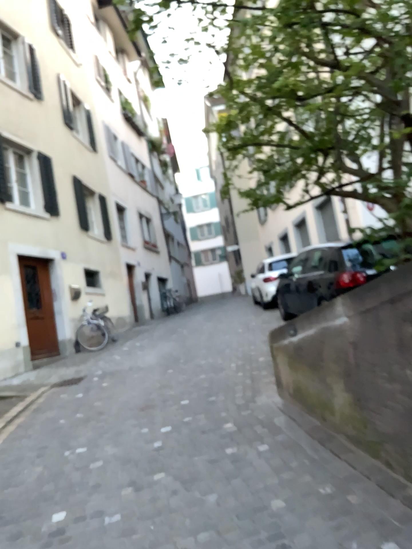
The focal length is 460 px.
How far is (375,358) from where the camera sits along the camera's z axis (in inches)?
112

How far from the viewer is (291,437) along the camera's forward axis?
350 centimetres

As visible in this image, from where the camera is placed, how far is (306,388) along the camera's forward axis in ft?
12.5

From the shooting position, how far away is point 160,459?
3543 millimetres

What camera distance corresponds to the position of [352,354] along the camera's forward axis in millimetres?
3096

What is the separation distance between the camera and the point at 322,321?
3.47m

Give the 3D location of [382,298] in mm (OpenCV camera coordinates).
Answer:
(1071, 179, 2814)

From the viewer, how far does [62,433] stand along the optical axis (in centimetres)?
461

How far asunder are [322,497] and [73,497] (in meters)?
1.70

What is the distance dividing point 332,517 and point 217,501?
2.32 feet

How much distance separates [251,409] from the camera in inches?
165

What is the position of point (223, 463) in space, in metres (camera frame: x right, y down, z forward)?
(0.13, 1.37, 3.28)

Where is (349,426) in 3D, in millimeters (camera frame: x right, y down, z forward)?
(987, 1080, 3170)

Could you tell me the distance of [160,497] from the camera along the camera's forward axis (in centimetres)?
298
